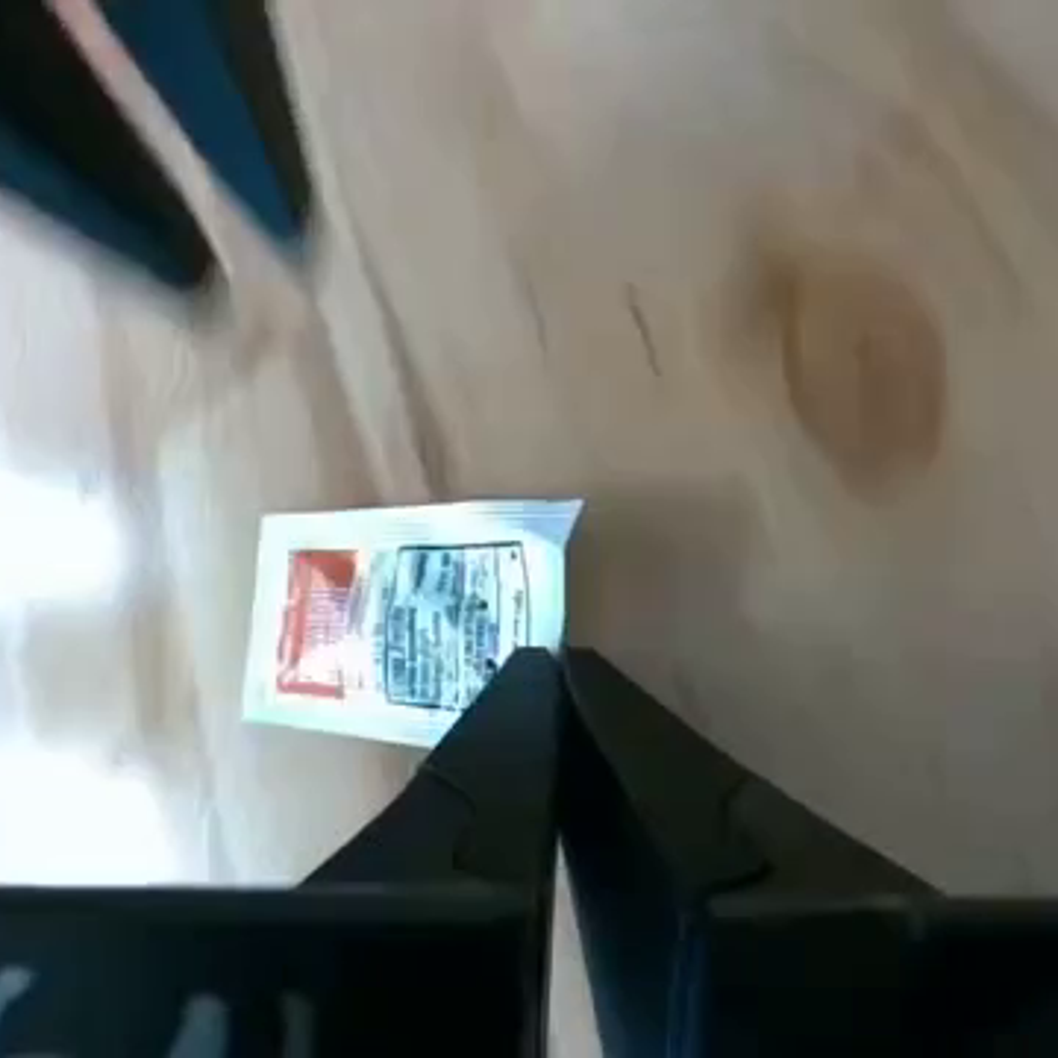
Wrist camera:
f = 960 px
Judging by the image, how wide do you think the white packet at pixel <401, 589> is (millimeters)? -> The white packet at pixel <401, 589>: about 32 millimeters.
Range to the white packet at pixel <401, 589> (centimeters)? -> Roughly 12.9 centimeters from the viewpoint.
